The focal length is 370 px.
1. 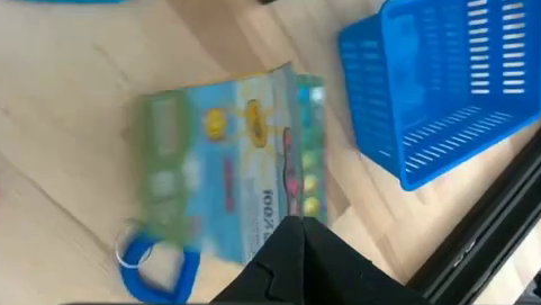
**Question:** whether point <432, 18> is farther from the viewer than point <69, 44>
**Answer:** Yes.

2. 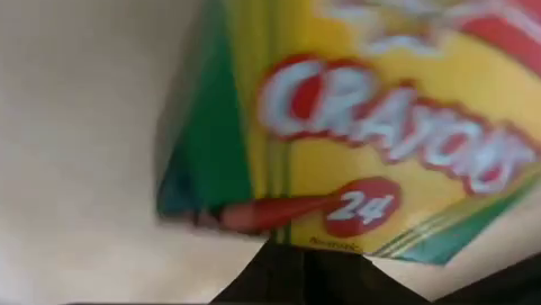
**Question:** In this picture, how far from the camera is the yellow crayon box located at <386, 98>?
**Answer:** 2.9 in.

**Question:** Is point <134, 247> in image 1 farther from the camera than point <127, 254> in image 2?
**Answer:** Yes.

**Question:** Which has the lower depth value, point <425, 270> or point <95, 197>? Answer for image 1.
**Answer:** Point <95, 197>.

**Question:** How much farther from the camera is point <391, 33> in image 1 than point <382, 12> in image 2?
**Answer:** 7.8 in.

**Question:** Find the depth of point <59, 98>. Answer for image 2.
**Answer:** 2.9 in.

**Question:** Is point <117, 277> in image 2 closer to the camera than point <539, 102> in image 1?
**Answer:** Yes.

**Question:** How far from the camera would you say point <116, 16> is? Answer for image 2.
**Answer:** 2.6 in.

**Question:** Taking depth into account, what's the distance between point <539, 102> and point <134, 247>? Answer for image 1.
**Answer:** 11.6 in.

